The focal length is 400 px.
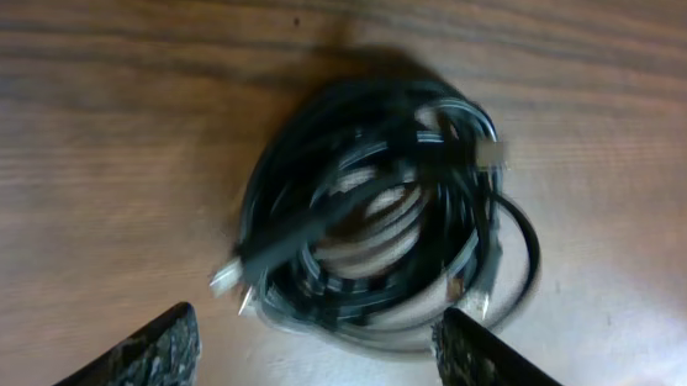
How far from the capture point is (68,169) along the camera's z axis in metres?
0.11

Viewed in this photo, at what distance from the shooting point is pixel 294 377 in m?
0.19

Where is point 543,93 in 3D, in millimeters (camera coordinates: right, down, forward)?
(81, -41, 164)

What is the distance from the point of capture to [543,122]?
172 millimetres

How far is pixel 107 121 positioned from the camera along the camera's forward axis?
0.11m

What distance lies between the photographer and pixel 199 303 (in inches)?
5.82

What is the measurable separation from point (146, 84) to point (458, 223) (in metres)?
0.11

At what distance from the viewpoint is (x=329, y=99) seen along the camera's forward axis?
4.87 inches

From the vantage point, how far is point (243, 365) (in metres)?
0.17

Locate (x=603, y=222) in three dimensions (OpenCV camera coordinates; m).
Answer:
(0.145, 0.016, 0.229)

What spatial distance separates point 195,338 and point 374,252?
7.4cm

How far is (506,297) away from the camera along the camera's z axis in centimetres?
22.6

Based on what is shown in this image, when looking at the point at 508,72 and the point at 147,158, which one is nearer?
the point at 147,158

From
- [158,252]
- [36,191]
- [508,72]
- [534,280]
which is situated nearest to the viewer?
[36,191]

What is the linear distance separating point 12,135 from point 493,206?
0.507 ft

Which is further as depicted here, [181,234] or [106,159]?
[181,234]

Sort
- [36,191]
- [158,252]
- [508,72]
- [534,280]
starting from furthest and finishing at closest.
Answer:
[534,280], [508,72], [158,252], [36,191]

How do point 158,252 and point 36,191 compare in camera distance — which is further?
point 158,252

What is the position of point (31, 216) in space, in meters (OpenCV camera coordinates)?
(-0.090, 0.007, 0.110)

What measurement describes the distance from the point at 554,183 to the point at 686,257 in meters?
0.18

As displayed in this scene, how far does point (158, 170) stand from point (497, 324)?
205 millimetres

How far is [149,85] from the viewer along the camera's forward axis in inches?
4.19
